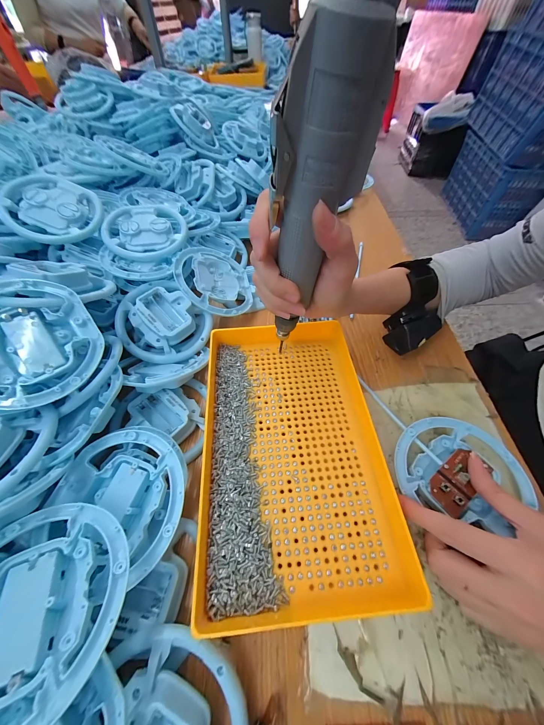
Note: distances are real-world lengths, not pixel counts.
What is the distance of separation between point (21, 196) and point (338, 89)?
397mm

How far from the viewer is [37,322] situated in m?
0.21

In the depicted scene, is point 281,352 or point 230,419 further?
point 281,352

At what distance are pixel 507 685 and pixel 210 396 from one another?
0.29m

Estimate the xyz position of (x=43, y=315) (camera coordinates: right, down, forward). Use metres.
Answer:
(-0.195, -0.040, 0.211)

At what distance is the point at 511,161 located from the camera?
4.988 feet

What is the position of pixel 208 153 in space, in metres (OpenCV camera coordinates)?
(-0.124, -0.409, 0.488)

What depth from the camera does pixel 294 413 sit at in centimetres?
25.3

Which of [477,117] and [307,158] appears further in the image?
[477,117]

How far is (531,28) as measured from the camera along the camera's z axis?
145.0 centimetres

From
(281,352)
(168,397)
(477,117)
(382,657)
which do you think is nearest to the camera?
(382,657)

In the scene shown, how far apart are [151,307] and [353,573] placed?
12.25 inches

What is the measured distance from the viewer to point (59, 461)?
18.9cm

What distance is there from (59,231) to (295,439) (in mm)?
372

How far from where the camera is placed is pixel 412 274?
260 mm

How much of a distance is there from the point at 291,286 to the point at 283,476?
0.16 meters

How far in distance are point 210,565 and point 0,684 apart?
10.4 centimetres

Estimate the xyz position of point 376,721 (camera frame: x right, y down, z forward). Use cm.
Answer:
(6.4, 22.0, 15.2)

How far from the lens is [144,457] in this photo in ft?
0.72

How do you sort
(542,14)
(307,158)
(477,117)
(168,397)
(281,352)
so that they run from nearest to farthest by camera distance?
(307,158)
(168,397)
(281,352)
(542,14)
(477,117)

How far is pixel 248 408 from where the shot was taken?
0.26m

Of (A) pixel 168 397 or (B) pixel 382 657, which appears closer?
(B) pixel 382 657

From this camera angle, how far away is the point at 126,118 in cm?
47.1
